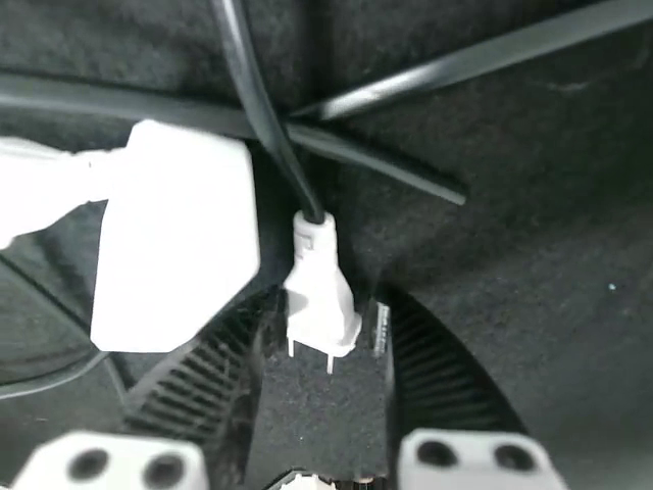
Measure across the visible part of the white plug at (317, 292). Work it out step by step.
Real size ≈ 1.6 cm
Edge pixels: (288, 294), (351, 290)
Size in pixels = √((351 − 288)² + (294 − 290)²) = 63 px
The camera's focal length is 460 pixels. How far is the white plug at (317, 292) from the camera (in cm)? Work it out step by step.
Distance from the camera = focal length × real size / size in pixels = 460 × 1.6 / 63 = 11.7 cm
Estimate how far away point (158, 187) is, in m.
0.079
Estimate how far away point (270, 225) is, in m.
0.110
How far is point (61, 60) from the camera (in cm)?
8.3
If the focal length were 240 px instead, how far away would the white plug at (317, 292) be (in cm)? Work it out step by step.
Distance from the camera = focal length × real size / size in pixels = 240 × 1.6 / 63 = 6.1 cm
